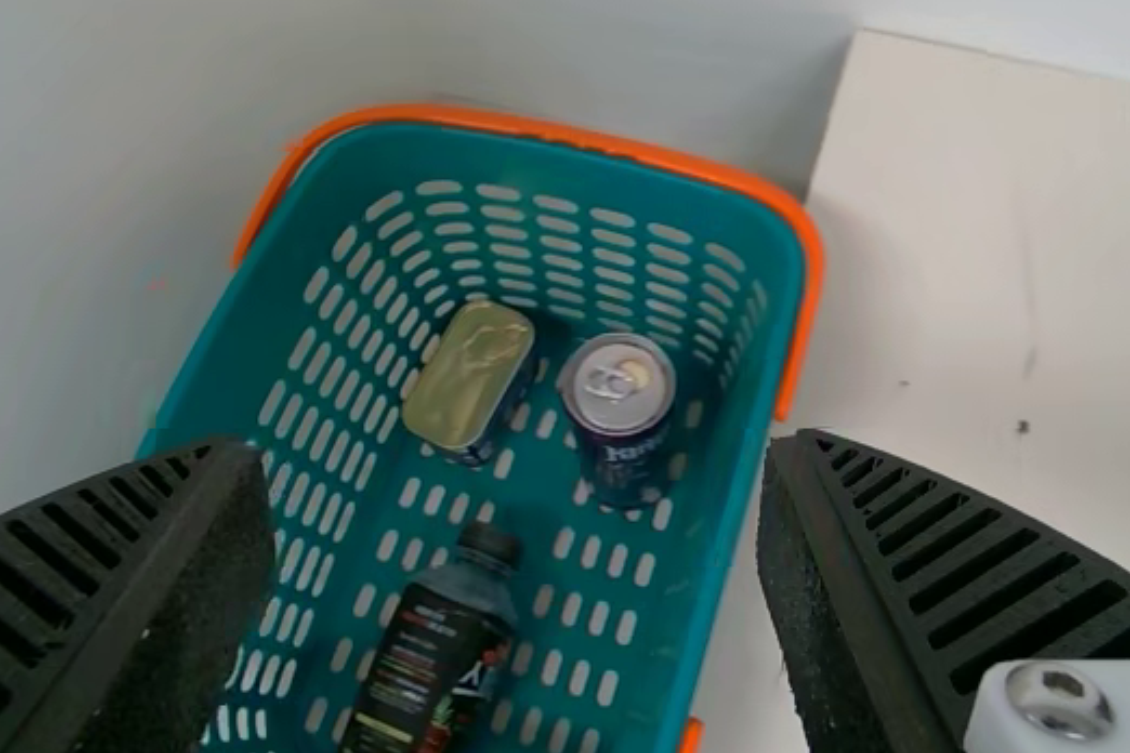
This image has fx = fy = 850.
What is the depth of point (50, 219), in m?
0.411
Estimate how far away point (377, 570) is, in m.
0.547
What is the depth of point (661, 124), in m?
0.630
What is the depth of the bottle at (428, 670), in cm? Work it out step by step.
Physical size ≈ 6.5 cm
Endpoints: (380, 647), (487, 699)
Size in the image = √((487 − 380)² + (699 − 647)²) = 119 px
Distance from the camera = focal length × physical size / size in the image = 850 × 6.5 / 119 = 46.4 cm
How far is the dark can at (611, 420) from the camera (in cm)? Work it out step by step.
Physical size ≈ 4.6 cm
Endpoints: (572, 420), (667, 420)
Size in the image = 667 − 572 = 95 px
Distance from the camera = focal length × physical size / size in the image = 850 × 4.6 / 95 = 41.2 cm
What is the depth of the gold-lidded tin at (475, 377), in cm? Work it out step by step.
Physical size ≈ 10.4 cm
Endpoints: (437, 449), (512, 310)
Size in the image = √((512 − 437)² + (449 − 310)²) = 158 px
Distance from the camera = focal length × physical size / size in the image = 850 × 10.4 / 158 = 55.9 cm
